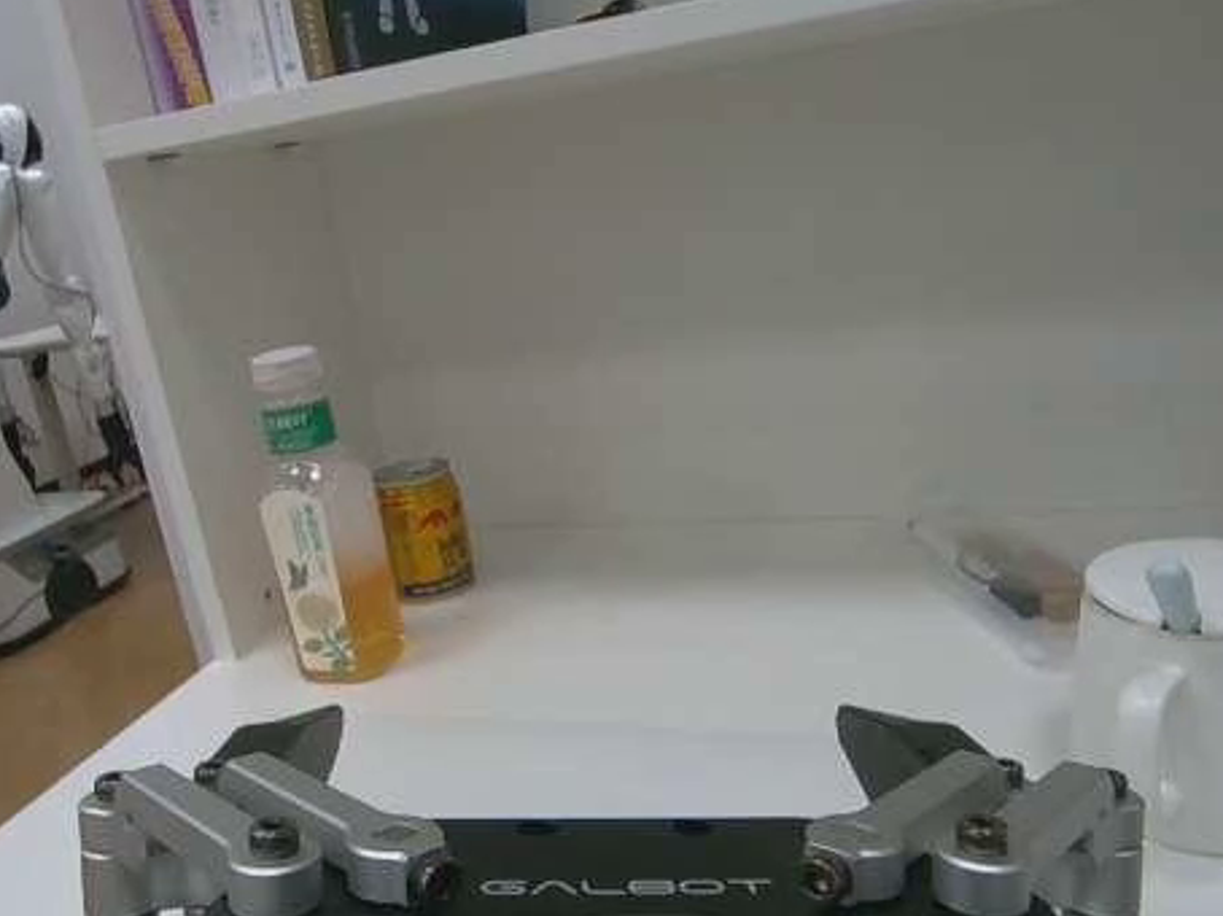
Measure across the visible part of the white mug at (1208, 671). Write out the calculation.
Physical size ≈ 12.1 cm
Opposite edges: (1198, 853), (1216, 541)
Apparent size = √((1216 − 1198)² + (853 − 541)²) = 313 px
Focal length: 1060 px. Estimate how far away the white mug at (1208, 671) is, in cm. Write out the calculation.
Distance from the camera = focal length × physical size / apparent size = 1060 × 12.1 / 313 = 41.0 cm
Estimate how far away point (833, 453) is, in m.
0.762
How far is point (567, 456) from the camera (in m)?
0.836
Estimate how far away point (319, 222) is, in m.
0.825
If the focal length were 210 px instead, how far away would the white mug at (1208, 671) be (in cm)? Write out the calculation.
Distance from the camera = focal length × physical size / apparent size = 210 × 12.1 / 313 = 8.1 cm
